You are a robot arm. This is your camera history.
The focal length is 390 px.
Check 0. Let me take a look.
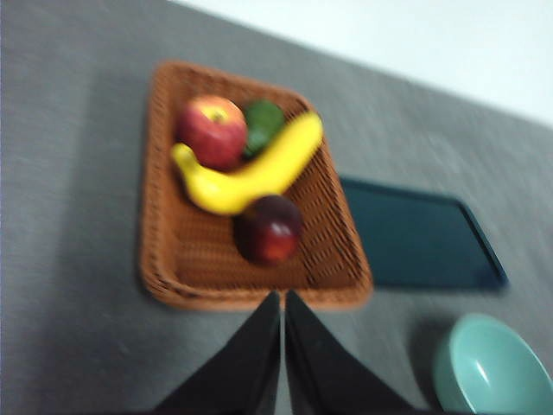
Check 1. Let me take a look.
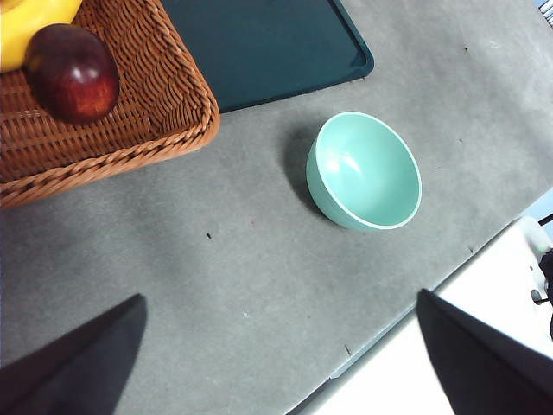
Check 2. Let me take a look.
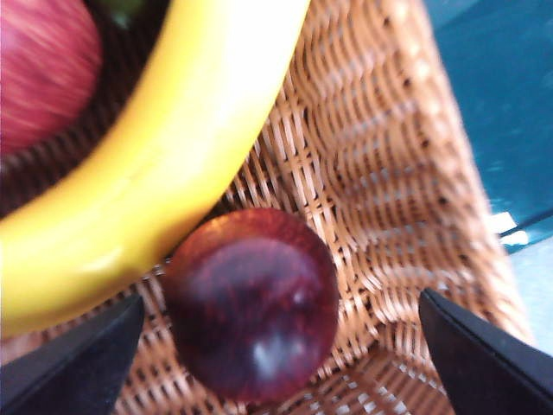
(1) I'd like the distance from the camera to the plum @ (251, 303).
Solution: 11.1 cm
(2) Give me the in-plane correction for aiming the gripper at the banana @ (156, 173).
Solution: 3.9 cm left, 3.9 cm up
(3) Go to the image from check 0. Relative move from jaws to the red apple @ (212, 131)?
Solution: 6.7 cm left, 0.9 cm up, 26.3 cm forward
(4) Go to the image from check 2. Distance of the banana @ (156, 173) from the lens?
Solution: 12.0 cm
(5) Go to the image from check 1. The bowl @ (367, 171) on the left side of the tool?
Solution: No
